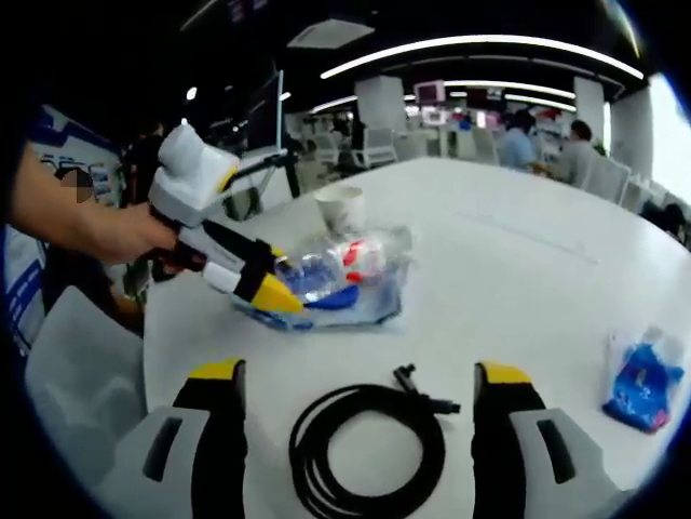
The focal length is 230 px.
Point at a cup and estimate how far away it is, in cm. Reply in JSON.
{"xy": [341, 202], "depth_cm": 29.9}
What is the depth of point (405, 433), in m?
0.126
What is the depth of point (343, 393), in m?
0.161
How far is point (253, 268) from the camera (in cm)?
18.6
